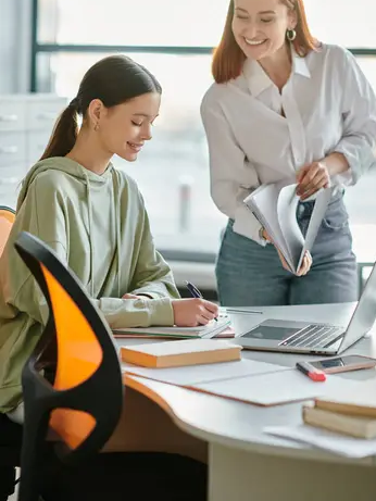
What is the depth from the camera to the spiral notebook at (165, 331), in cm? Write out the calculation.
Opposite edges: (116, 335), (230, 319)
Physical span across the line of sight ~ 21.2 cm
Apparent span = sqrt((230 - 116)**2 + (335 - 319)**2) = 115 px
Focal length ~ 1400 px
Depth = focal length * physical span / apparent span = 1400 * 21.2 / 115 = 258.1 cm
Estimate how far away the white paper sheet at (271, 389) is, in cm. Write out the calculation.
Opposite edges: (191, 387), (351, 380)
Physical span across the line of sight ~ 25.5 cm
Apparent span = sqrt((351 - 191)**2 + (387 - 380)**2) = 160 px
Depth = focal length * physical span / apparent span = 1400 * 25.5 / 160 = 223.1 cm
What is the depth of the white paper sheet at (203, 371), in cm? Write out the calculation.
Opposite edges: (137, 376), (284, 367)
Physical span across the line of sight ~ 24.7 cm
Apparent span = sqrt((284 - 137)**2 + (376 - 367)**2) = 147 px
Depth = focal length * physical span / apparent span = 1400 * 24.7 / 147 = 235.2 cm
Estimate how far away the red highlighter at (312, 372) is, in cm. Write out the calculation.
Opposite edges: (296, 363), (325, 381)
Physical span across the line of sight ~ 5.5 cm
Apparent span = sqrt((325 - 296)**2 + (381 - 363)**2) = 34 px
Depth = focal length * physical span / apparent span = 1400 * 5.5 / 34 = 226.5 cm
